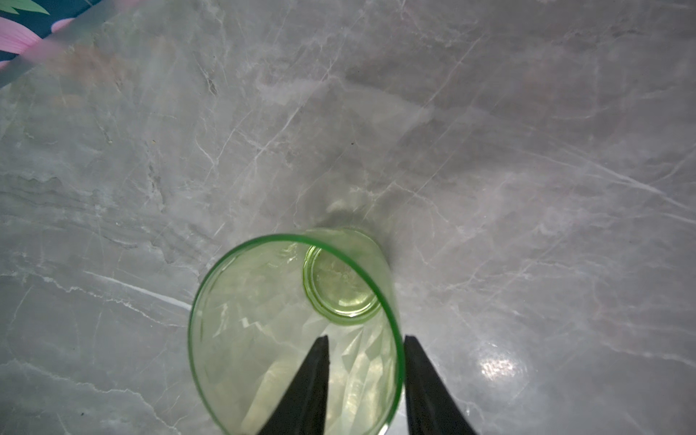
<question>How much distance separates the camera from the spot at pixel <634, 346>?</question>
<answer>15.0 cm</answer>
<question>Measure the spot at pixel <315, 279> to the spot at pixel <491, 193>, straight line.</question>
<answer>13.2 cm</answer>
<question>Say the depth of the spot at pixel <315, 279>.</question>
<answer>17.8 cm</answer>
<question>Depth ordering question: the spot at pixel <491, 193> in front of the spot at pixel <159, 243> relative to the camera?</question>
<answer>yes</answer>
<question>depth of the spot at pixel <632, 293></question>
<answer>14.9 cm</answer>
<question>Guess how far the spot at pixel <118, 43> is from the lens.</question>
<answer>19.9 cm</answer>
